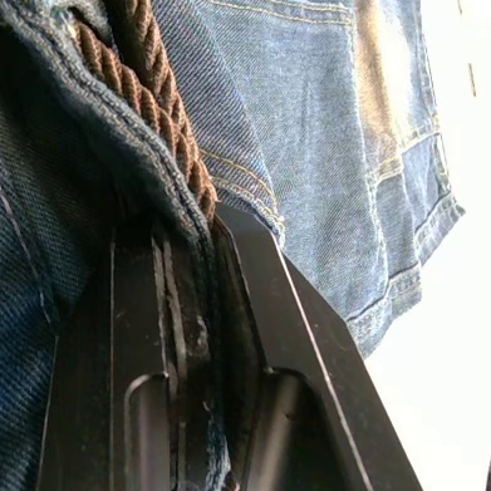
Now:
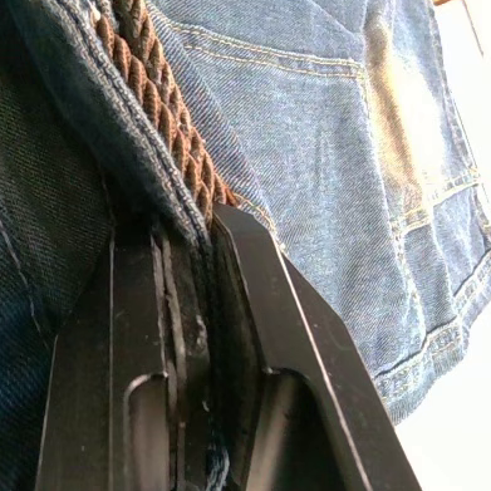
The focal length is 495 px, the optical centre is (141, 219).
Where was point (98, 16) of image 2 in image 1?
moved
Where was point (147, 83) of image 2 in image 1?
on the gripper
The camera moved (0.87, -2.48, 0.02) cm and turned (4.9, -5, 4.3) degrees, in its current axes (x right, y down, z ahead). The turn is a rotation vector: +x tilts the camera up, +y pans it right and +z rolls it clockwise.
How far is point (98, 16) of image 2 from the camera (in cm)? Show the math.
Match in image 1: it moved, so can't triangulate
Depth by eye ≈ 8.1 cm
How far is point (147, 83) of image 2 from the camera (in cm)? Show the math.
Match in image 1: it moves with the camera, so can't triangulate
Depth by eye ≈ 8.3 cm
